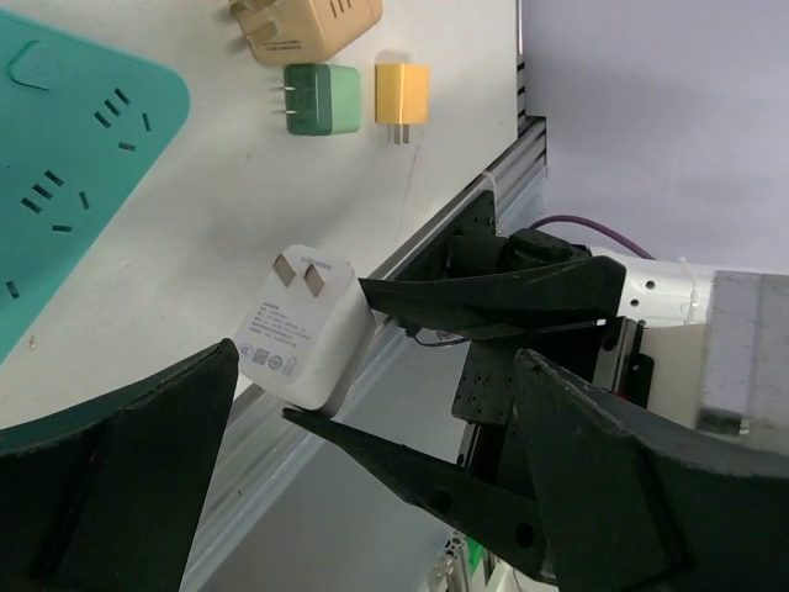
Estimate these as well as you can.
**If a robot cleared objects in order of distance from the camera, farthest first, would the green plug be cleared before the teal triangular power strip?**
yes

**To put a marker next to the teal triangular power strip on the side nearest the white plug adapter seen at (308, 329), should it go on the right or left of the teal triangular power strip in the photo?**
right

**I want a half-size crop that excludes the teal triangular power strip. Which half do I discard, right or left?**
left

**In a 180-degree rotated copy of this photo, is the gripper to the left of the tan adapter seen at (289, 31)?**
yes

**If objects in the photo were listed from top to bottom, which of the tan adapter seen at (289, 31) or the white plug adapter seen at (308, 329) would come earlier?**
the tan adapter

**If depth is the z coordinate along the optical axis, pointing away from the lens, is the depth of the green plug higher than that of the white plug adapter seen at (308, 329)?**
yes

